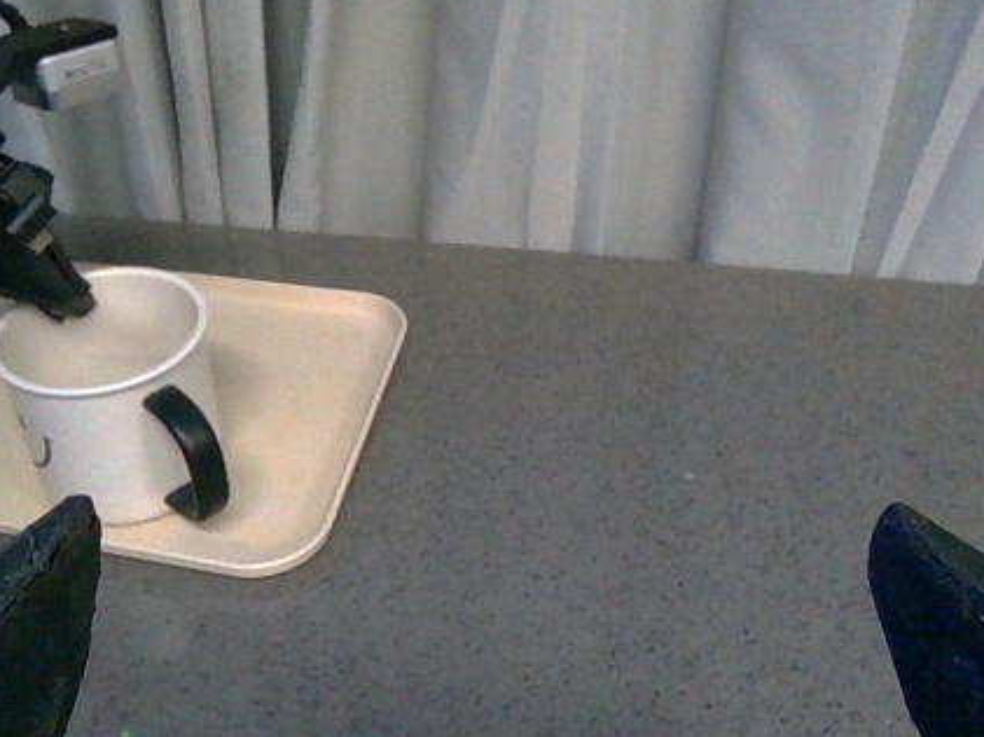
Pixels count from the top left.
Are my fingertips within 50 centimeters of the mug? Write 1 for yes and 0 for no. 1
